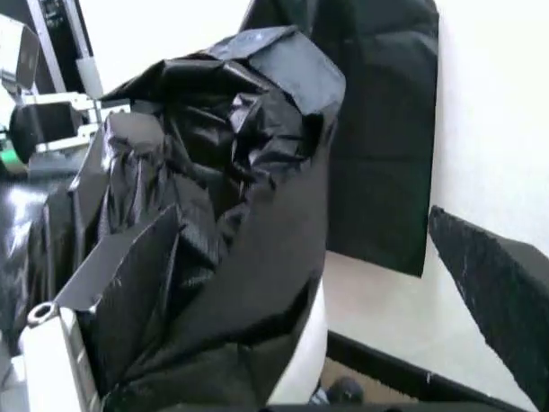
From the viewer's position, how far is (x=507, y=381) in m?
0.40

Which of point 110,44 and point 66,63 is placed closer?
point 110,44

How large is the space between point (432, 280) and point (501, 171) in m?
0.14

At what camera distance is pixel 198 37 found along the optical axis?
522 millimetres

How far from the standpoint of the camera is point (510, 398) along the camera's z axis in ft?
1.33

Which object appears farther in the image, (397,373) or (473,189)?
(397,373)

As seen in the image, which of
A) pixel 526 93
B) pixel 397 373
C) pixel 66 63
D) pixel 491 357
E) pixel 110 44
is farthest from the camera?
pixel 66 63

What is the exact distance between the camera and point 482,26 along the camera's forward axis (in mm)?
311

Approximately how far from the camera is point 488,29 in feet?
1.01

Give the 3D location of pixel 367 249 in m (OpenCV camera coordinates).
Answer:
(0.135, 0.048, 0.430)

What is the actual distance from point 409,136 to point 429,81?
1.99 inches

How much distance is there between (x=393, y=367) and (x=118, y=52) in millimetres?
745

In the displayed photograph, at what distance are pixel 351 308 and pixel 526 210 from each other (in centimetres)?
26.8

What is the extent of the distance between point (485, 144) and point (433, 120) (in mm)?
62

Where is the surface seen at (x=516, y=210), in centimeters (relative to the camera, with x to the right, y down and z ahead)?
(27.9, 0.4, 33.9)

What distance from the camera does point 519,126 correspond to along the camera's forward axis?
0.32 metres

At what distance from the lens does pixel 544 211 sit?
1.068 ft

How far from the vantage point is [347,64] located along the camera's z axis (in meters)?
0.38

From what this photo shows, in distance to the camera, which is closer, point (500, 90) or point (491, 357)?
point (500, 90)

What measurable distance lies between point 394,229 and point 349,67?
17.2 cm

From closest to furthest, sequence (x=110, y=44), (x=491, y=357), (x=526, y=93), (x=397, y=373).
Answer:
(x=526, y=93), (x=491, y=357), (x=397, y=373), (x=110, y=44)

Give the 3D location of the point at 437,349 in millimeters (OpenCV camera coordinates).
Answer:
(246, 163, 443)

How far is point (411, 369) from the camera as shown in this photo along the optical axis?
1.577 ft
